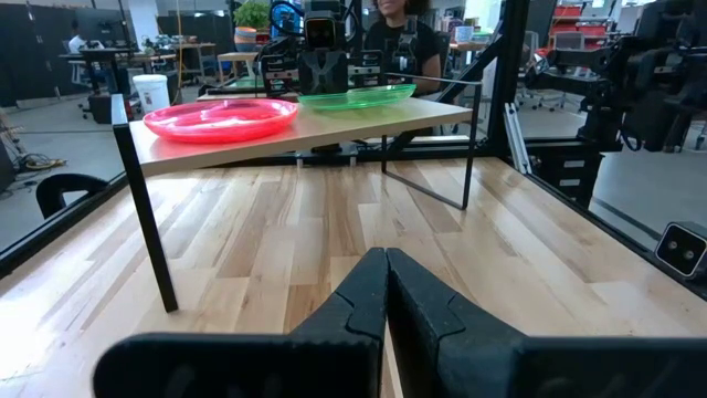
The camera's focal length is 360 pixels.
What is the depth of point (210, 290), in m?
0.373
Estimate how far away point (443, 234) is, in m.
0.469
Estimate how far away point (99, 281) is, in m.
0.390
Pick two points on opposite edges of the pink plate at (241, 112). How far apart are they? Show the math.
Real size ≈ 13.9 cm
Edge pixels: (147, 126), (294, 116)
Apparent size = sqrt((294 - 147)^2 + (126 - 116)^2) = 147 px
